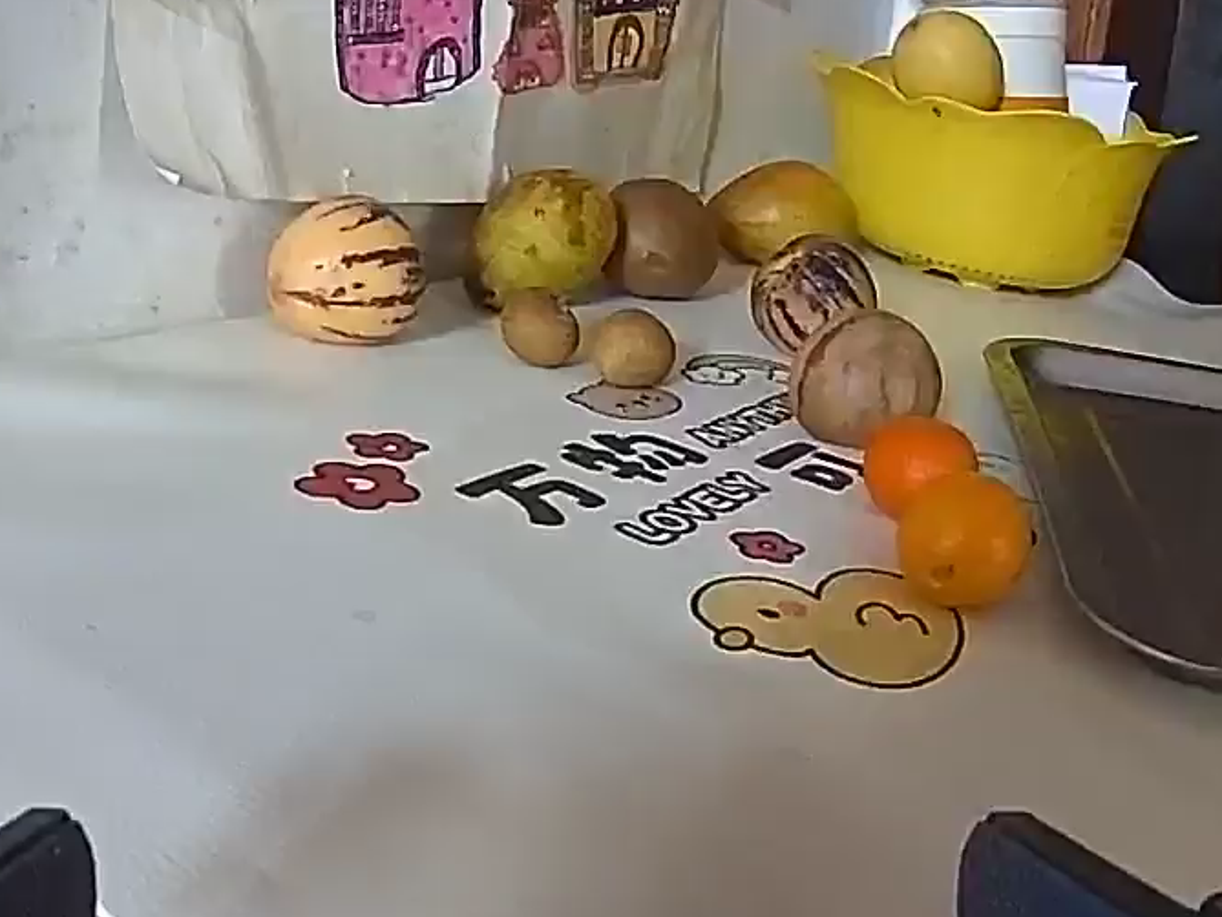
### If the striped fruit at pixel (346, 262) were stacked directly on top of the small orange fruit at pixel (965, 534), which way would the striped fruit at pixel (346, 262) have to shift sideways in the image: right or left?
Right

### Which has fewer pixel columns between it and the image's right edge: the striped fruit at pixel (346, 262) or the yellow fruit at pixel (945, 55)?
The yellow fruit

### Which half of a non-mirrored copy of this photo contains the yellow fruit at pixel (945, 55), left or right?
Right

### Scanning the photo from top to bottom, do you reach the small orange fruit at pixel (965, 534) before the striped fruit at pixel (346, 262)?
No

